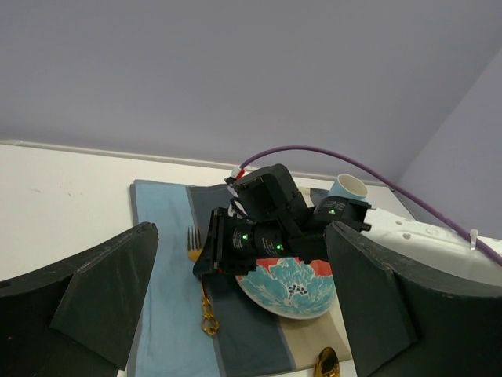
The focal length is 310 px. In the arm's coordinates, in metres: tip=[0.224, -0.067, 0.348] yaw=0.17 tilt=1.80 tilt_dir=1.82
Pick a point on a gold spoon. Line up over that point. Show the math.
Gold spoon: at (326, 365)
Going straight down, the gripper lands: below the image
Error right in the image ≈ 0.226 m
Error up in the image ≈ 0.101 m
Image right, in the arm's axes = (cos(yaw), sin(yaw)) = (cos(0.17), sin(0.17)) = (0.986, 0.169)
Image up, in the arm's axes = (-sin(yaw), cos(yaw)) = (-0.169, 0.986)
Move = error right * image right + error up * image up = 0.226 * (0.986, 0.169) + 0.101 * (-0.169, 0.986) = (0.206, 0.138) m
Goal = tip + move = (0.224, -0.067) + (0.206, 0.138) = (0.430, 0.071) m
Length of the move = sqrt(0.206^2 + 0.138^2) = 0.248 m
Lined up to begin with (within 0.02 m)? 0.248 >= 0.02, so no
